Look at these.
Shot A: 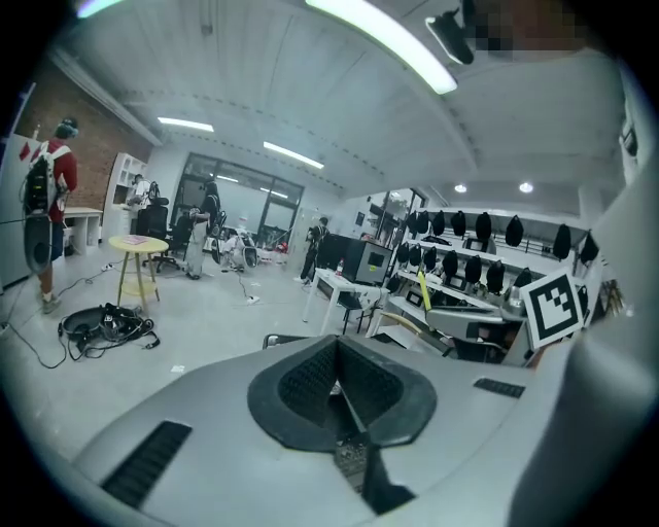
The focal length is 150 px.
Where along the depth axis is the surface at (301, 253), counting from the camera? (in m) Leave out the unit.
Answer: 4.07
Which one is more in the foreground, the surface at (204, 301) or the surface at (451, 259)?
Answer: surface at (451, 259)
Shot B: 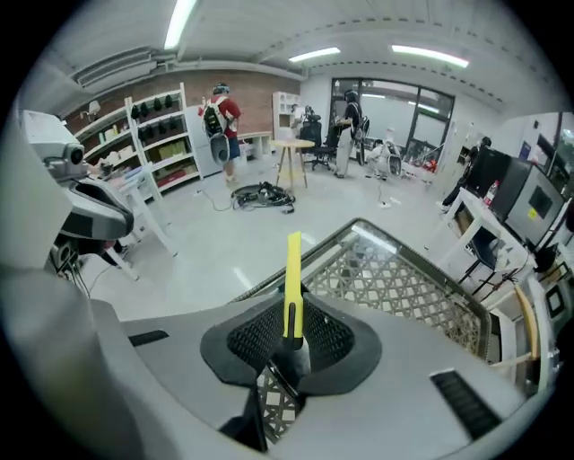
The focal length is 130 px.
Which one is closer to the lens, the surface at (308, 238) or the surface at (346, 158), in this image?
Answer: surface at (308, 238)
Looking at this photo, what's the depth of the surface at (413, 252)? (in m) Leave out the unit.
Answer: 0.34
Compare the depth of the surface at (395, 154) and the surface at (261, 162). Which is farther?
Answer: surface at (261, 162)
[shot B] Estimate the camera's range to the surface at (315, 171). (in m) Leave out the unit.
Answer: 2.71
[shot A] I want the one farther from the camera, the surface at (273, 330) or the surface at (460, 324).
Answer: surface at (273, 330)
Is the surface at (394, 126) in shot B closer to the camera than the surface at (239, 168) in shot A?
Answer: yes
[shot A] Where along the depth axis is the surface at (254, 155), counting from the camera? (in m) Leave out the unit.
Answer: 3.43
